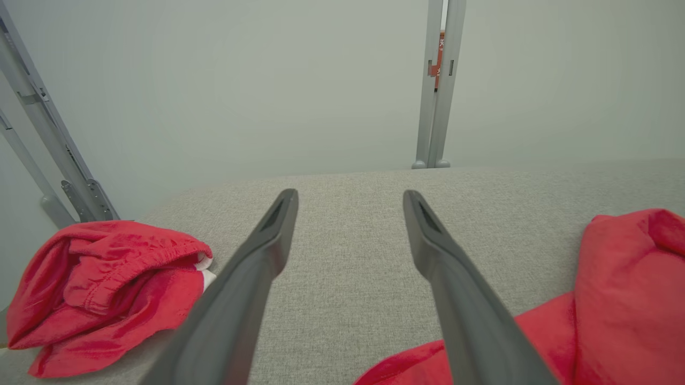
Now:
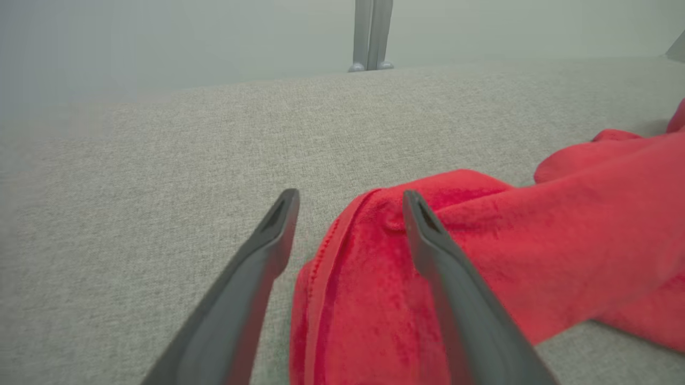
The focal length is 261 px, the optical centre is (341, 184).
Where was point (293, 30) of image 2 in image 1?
[372, 137]
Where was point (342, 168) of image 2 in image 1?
[405, 227]
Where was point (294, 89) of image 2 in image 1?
[375, 179]
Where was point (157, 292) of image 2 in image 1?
[305, 276]
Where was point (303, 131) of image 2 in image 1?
[381, 204]
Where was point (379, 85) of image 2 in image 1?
[432, 179]
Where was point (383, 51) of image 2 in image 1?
[441, 150]
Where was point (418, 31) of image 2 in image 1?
[470, 137]
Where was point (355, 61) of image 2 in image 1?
[418, 158]
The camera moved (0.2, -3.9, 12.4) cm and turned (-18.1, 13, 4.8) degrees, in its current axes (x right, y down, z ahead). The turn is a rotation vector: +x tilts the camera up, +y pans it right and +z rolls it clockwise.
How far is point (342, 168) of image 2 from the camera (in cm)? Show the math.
Match in image 1: (405, 227)
Lens distortion: small
With the camera's turn undone = (405, 227) rotated by (18.1, -13, -4.8) degrees = (344, 141)
Shift in y = 141 - 168 = -27 px
Pixels from centre = 141 - 184 = -43 px
Depth = (focal length * move down - pixels from centre * move ahead) / shift = (261 * (-3.9) - (-43) * 12.4) / (-27) = (-1017.9 - (-533.2)) / (-27) = -484.7 / (-27) = 18.0 cm
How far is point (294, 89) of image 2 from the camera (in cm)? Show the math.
Match in image 1: (375, 179)
Lens distortion: small
With the camera's turn undone = (375, 179) rotated by (18.1, -13, -4.8) degrees = (311, 93)
Shift in x = 311 - 294 = 17 px
Pixels from centre = 311 - 341 = -30 px
Depth = (focal length * move right - pixels from centre * move ahead) / shift = (261 * 0.2 - (-30) * 12.4) / 17 = (52.2 - (-372)) / 17 = 424.2 / 17 = 25.0 cm
